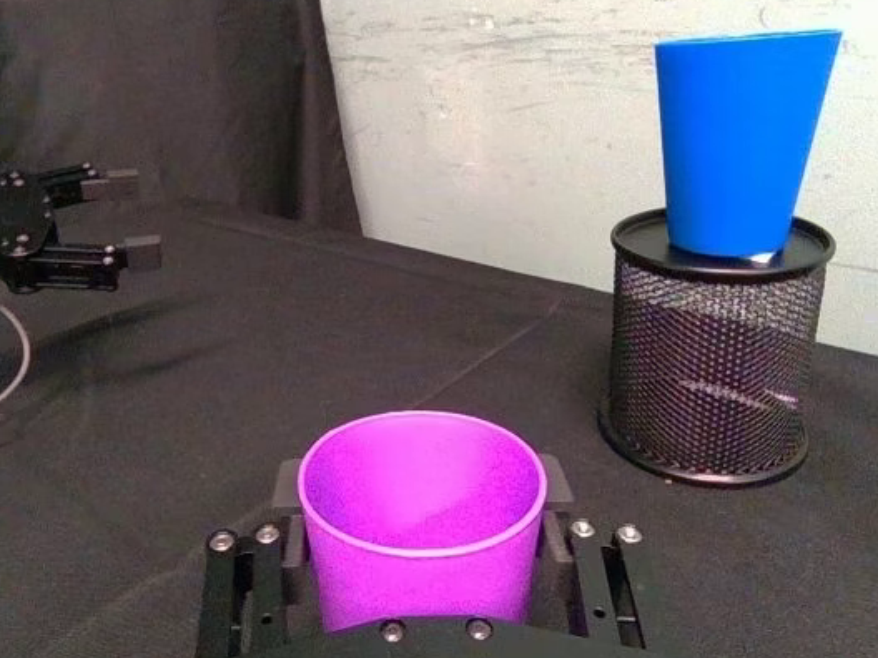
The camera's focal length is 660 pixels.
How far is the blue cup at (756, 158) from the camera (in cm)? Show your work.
Actual size: about 8.4 cm
Endpoints: (747, 34), (763, 253)
Apparent size = sqrt((763 - 747)^2 + (253 - 34)^2) = 220 px
Distance from the camera = focal length * actual size / apparent size = 660 * 8.4 / 220 = 25.2 cm
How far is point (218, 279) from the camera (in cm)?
56.8
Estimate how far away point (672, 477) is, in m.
0.276
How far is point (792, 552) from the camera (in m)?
0.236
